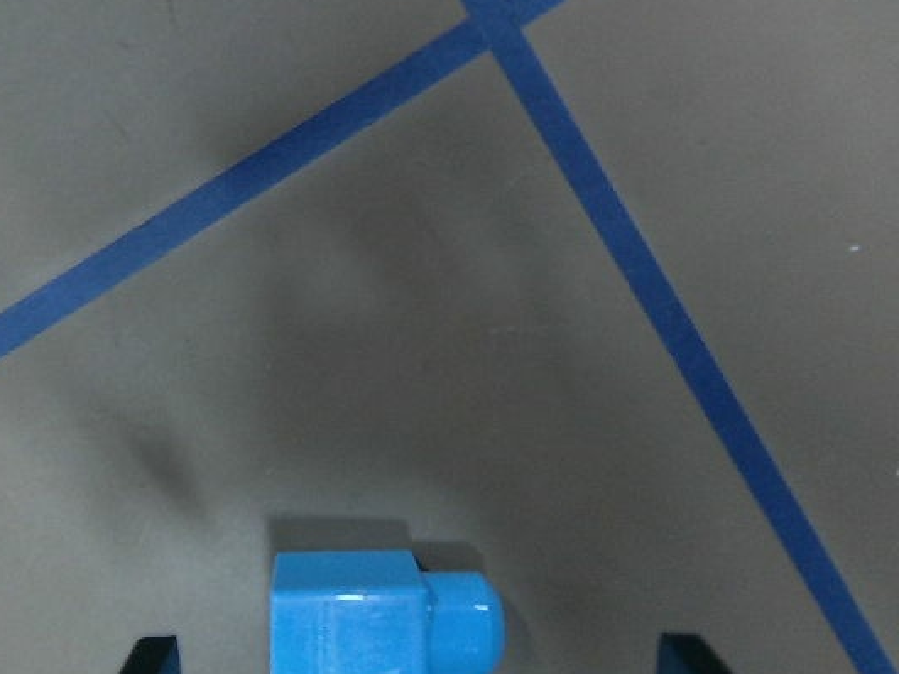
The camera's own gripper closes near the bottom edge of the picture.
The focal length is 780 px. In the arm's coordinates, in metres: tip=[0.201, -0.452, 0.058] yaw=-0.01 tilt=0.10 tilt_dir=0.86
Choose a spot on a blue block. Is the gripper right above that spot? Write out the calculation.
Blue block: at (370, 629)
Going straight down, the gripper lands at: (409, 609)
Error right in the picture ≈ -0.009 m
Error up in the picture ≈ -0.005 m
Picture right, in the arm's axes = (cos(yaw), sin(yaw)) = (cos(-0.01), sin(-0.01)) = (1.000, -0.010)
Picture up, in the arm's axes = (-sin(yaw), cos(yaw)) = (0.010, 1.000)
Move = error right × picture right + error up × picture up = -0.009 × (1.000, -0.010) + (-0.005) × (0.010, 1.000) = (-0.009, -0.005) m
Target = tip + move = (0.201, -0.452) + (-0.009, -0.005) = (0.192, -0.457) m
Length of the move = √((-0.009)² + (-0.005)²) = 0.010 m
Lined up (within 0.02 m)? 0.010 < 0.02, so yes
